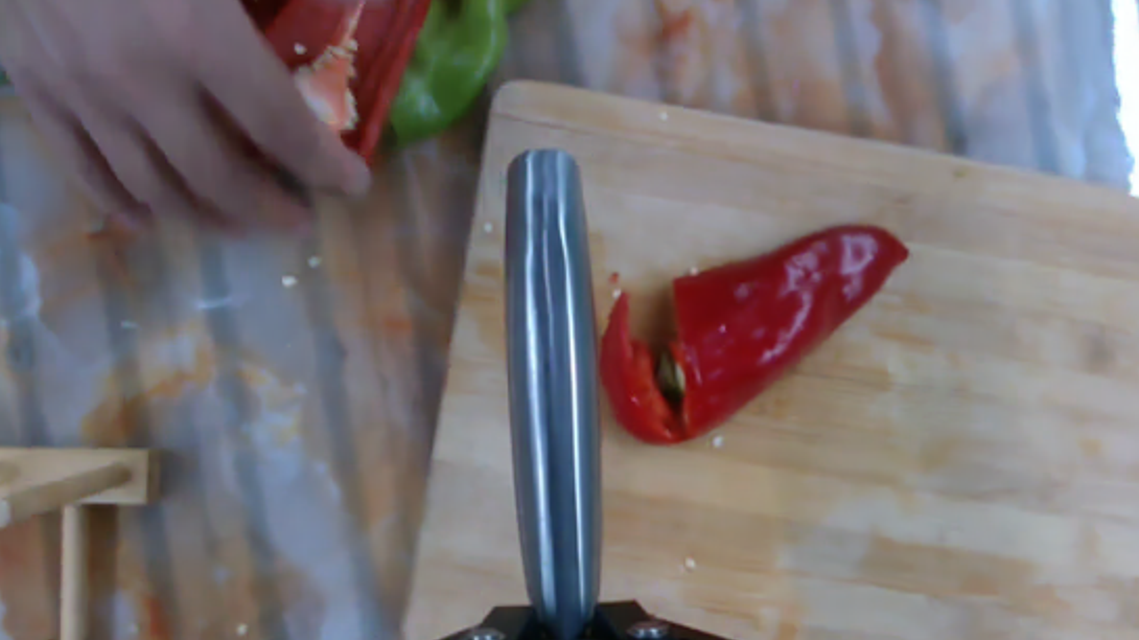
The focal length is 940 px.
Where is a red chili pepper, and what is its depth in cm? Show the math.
Position in the image: (759, 310)
Endpoints: (737, 262), (775, 380)
Span in pixels = √((775 - 737)² + (380 - 262)²) = 124 px
Real span ≈ 5.0 cm
Depth = focal length · real span / span in pixels = 940 · 5.0 / 124 = 37.9 cm
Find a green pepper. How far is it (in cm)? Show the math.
Position in the image: (462, 40)
Endpoints: (423, 32), (492, 72)
Span in pixels = √((492 - 423)² + (72 - 32)²) = 80 px
Real span ≈ 3.1 cm
Depth = focal length · real span / span in pixels = 940 · 3.1 / 80 = 36.4 cm
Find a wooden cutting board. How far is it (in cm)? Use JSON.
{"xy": [945, 511], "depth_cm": 39.6}
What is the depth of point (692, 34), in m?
0.41
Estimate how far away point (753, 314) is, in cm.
37.4
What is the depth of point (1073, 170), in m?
0.42
